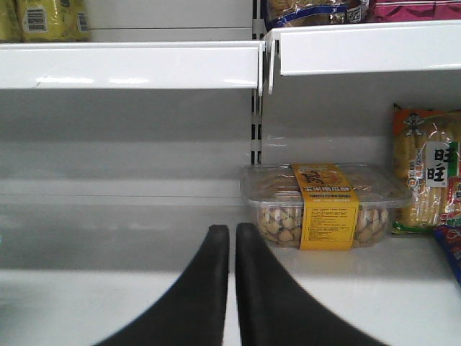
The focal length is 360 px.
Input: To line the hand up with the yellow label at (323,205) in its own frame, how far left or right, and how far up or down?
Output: 12.8cm right, then 15.8cm down.
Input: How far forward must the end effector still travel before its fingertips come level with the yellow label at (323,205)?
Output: About 32.5cm.
